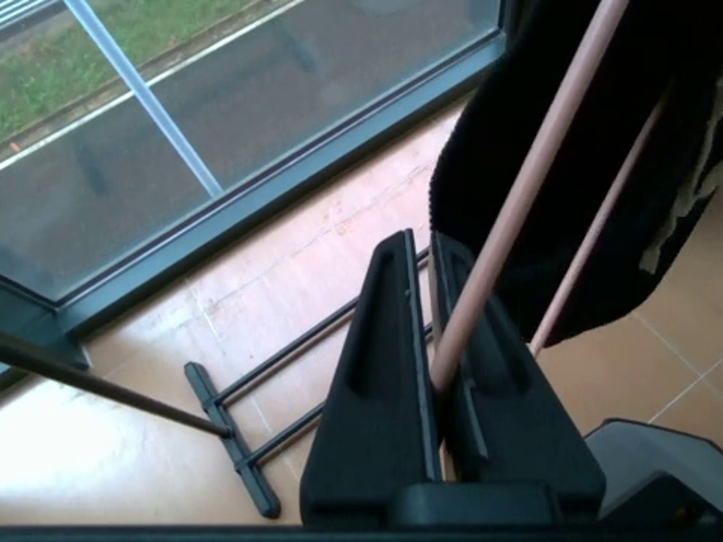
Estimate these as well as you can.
Would the spot at <309, 256> be more than 83 cm from the camera in this shot? (Y/N)
Y
What's the camera depth reading for the spot at <249, 255>? Give it in cm. Just the number.
134.3
Which one is closer to the lens, the spot at <320, 294> or the spot at <238, 53>, in this image?
spot at <238, 53>
Calculate the distance from the spot at <238, 53> to the spot at <320, 294>. Give it in cm. Just the number.
57.8
Along the viewing direction, how far away is the spot at <657, 402>? Give it in cm. Just the number.
103.8
Can you tell how far the spot at <154, 517> is from the camera? Give it in cm. Just the number.
107.0
Say how far the spot at <657, 402> is from the spot at <154, 517>. Give it in cm. Just the number.
111.6
How far back from the lens is the spot at <70, 220>? Give it in cm. Just the number.
112.5
